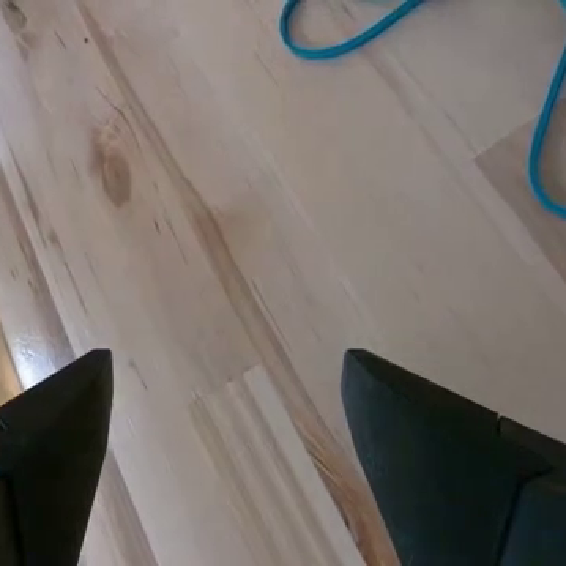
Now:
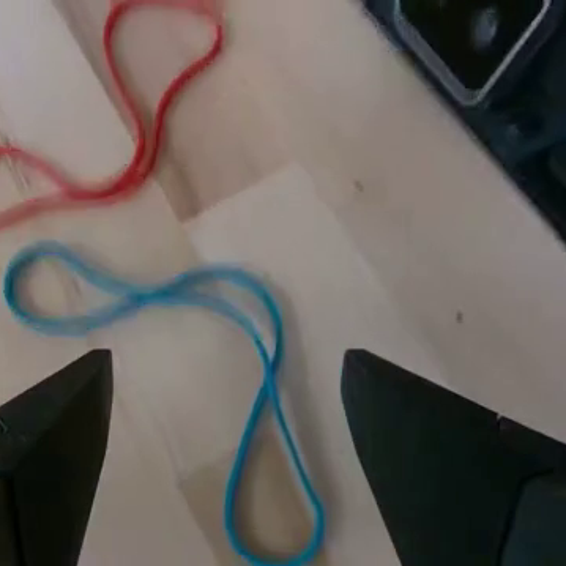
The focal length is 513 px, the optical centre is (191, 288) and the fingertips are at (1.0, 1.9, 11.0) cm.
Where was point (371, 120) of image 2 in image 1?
out of view
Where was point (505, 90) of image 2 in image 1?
out of view
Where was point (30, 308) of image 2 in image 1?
[305, 43]
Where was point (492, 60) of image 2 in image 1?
out of view
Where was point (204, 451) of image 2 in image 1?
[501, 125]
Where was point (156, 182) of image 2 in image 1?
out of view
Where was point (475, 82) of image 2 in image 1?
out of view
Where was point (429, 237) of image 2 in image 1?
out of view
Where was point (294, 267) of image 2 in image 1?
out of view
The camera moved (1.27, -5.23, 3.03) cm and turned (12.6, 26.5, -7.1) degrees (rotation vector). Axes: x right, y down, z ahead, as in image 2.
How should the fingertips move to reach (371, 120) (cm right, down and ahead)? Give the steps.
Same point in image 1: out of view, so can't triangulate
Depth by eye ≈ 17.1 cm
Right of the camera = (x - centre x) · depth / focal length = (371 - 191) · 17.1 / 513 = 6.0 cm
Down from the camera = (y - centre y) · depth / focal length = (120 - 288) · 17.1 / 513 = -5.6 cm
Offset = (right, down, depth) - fingertips = (6.0, -5.6, 17.1) - (1.0, 1.9, 11.0) = (5.0, -7.5, 6.1) cm
If I closed now, would that point be between the fingertips? no
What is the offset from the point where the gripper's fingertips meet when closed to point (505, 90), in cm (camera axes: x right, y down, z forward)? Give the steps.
Same point in image 1: out of view, so can't triangulate
Depth by eye ≈ 16.0 cm
Right of the camera ≈ 9.9 cm
Down from the camera ≈ -6.3 cm
Offset = (right, down, depth) - fingertips = (9.9, -6.3, 16.0) - (1.0, 1.9, 11.0) = (8.9, -8.2, 5.0) cm
If I closed now, would that point be between the fingertips? no
